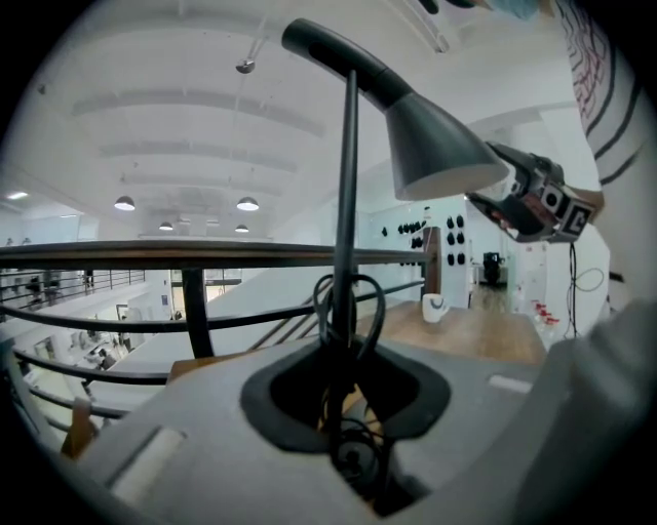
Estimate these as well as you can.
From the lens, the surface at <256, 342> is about 173.5 cm away.
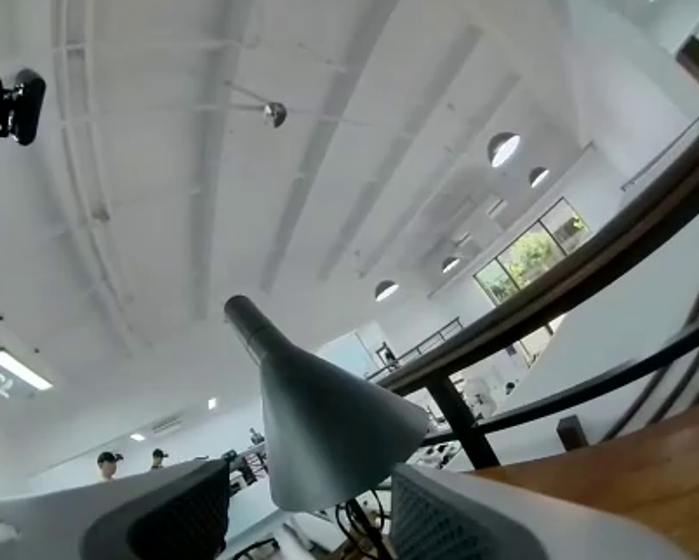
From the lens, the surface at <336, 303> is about 644.9 cm away.
